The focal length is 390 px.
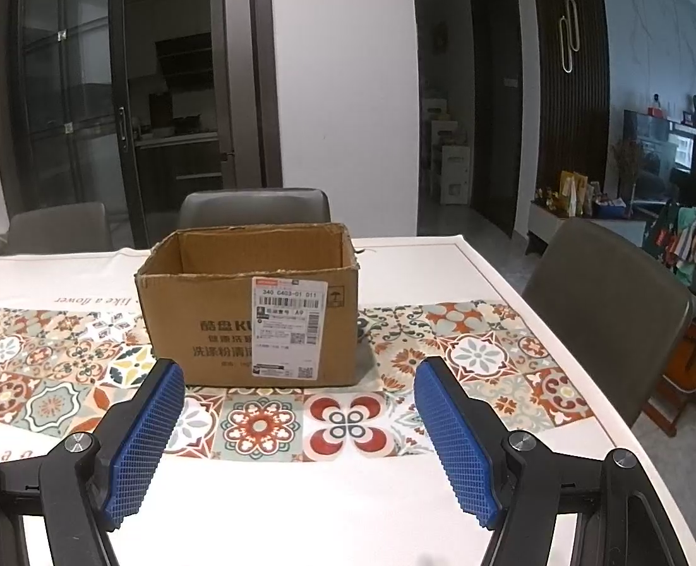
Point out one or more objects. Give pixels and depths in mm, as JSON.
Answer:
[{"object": "table", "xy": [292, 531], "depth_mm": 274}]

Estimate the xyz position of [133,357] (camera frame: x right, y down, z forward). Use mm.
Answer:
(-290, 108, 470)

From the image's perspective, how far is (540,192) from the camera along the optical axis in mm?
2423

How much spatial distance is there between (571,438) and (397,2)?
5.247 feet

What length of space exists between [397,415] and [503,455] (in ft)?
1.115

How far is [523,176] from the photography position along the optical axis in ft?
8.645

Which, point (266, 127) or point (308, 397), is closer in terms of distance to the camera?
point (308, 397)

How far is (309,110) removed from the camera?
146.6 cm

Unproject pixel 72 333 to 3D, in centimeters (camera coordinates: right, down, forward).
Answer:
(-43.8, 8.9, 50.9)

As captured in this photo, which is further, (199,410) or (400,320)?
(400,320)

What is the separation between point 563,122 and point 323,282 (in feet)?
8.714

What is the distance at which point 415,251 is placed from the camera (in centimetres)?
81.0

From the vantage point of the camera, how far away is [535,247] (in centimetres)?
256.6

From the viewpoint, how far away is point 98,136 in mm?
1508

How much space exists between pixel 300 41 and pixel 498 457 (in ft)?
5.305

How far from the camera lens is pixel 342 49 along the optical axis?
1362 millimetres

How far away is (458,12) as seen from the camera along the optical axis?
3.049 meters

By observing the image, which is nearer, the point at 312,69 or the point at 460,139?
the point at 312,69
